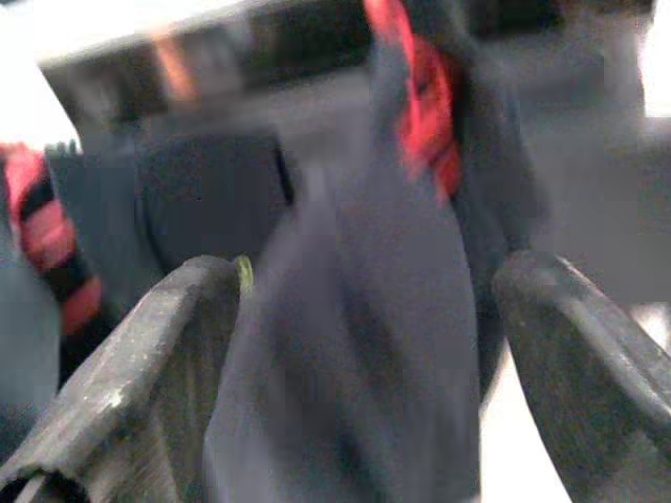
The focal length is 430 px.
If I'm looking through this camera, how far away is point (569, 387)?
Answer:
roughly 7.0 cm
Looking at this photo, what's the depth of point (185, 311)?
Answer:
roughly 6.8 cm
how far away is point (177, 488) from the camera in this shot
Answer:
roughly 6.7 cm
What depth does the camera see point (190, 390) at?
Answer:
roughly 6.9 cm
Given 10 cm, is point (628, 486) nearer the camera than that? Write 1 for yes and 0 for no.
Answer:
1
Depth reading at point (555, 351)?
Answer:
roughly 7.4 cm
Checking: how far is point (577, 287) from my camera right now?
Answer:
roughly 7.4 cm
